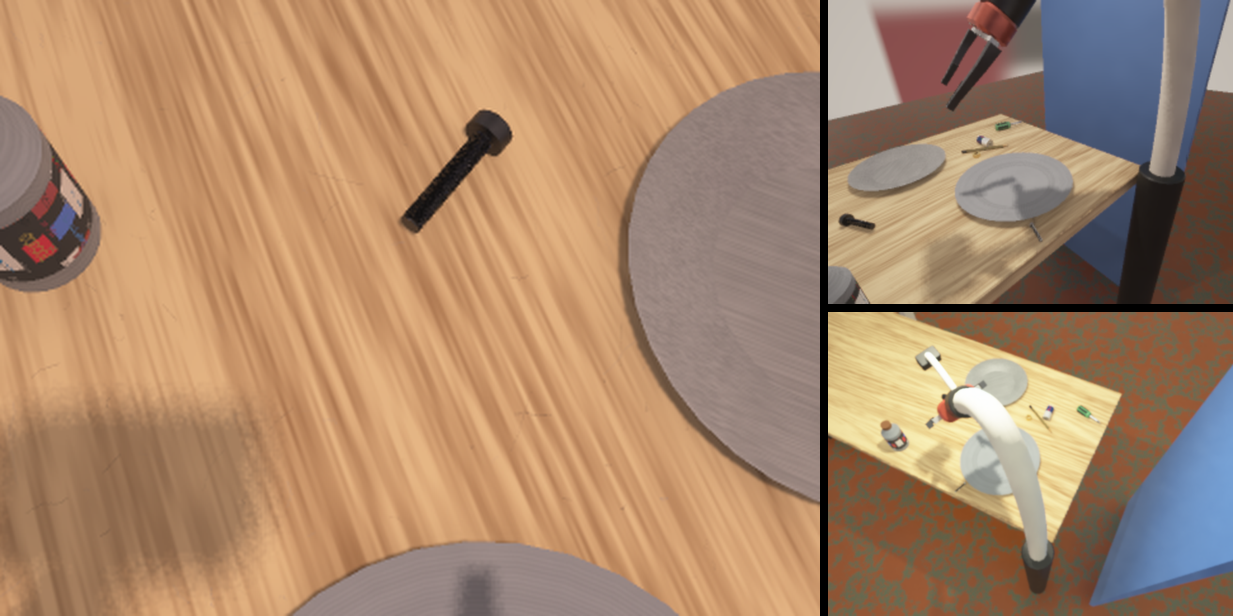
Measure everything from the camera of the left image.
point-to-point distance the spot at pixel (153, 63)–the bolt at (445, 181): 17.0 centimeters
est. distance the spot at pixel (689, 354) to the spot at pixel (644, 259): 4.9 centimeters
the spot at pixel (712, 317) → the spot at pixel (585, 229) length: 7.4 centimeters
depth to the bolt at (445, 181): 39.6 centimeters
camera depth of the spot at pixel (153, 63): 42.4 centimeters
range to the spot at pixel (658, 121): 43.4 centimeters
